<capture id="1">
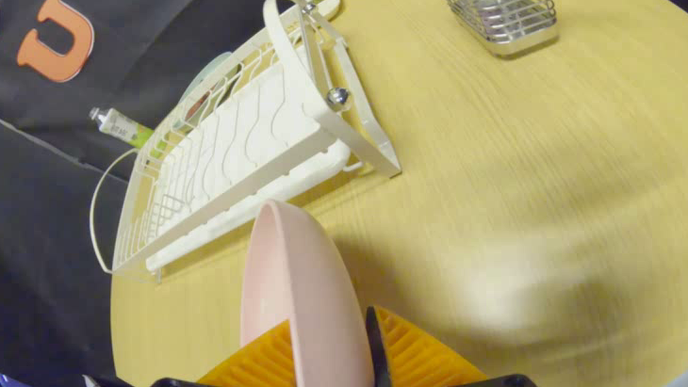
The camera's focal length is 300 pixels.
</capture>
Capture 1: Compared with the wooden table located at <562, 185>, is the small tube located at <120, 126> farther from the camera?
yes
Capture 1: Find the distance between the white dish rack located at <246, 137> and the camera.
35.8 cm
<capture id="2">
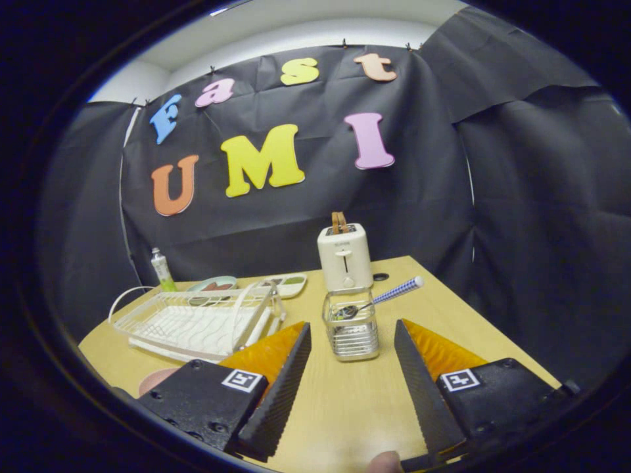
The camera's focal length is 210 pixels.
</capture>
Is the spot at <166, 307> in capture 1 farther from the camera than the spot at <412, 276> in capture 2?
no
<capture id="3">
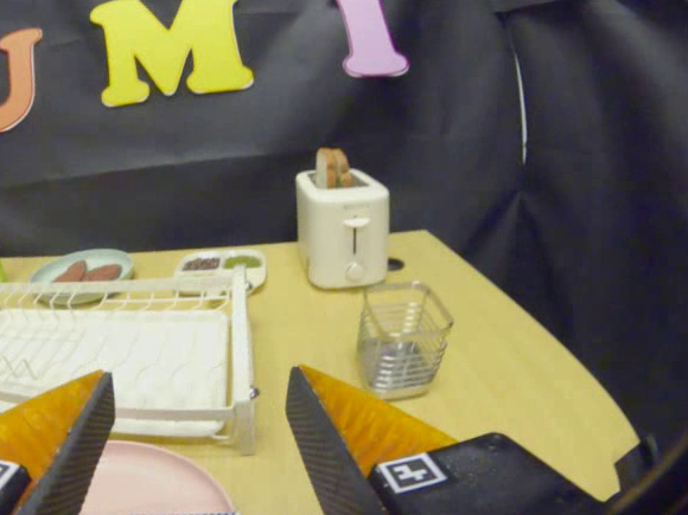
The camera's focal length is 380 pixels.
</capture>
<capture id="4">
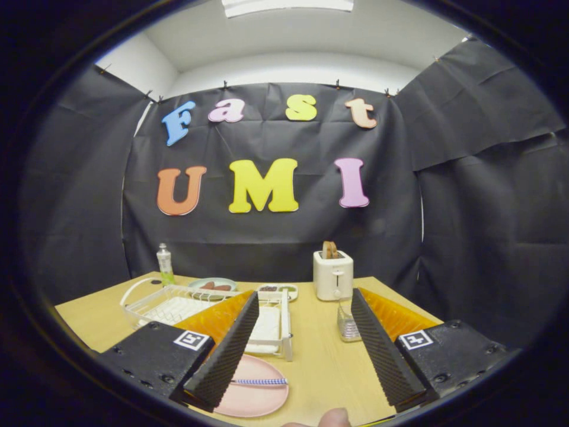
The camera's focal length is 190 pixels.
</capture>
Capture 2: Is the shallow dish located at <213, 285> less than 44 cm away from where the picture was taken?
no
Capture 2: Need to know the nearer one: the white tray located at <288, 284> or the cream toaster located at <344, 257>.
the cream toaster
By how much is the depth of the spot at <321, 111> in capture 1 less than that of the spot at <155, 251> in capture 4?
73.4 cm
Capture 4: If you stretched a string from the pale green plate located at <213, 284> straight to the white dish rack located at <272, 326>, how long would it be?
38.5 cm
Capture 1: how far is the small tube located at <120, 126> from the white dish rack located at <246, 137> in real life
38.4 cm
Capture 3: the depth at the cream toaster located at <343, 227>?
54.5 cm
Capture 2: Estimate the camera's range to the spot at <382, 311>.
37.0 cm
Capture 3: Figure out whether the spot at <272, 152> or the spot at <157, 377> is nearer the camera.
the spot at <157, 377>
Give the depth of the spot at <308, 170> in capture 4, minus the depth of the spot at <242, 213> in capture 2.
13.2 cm
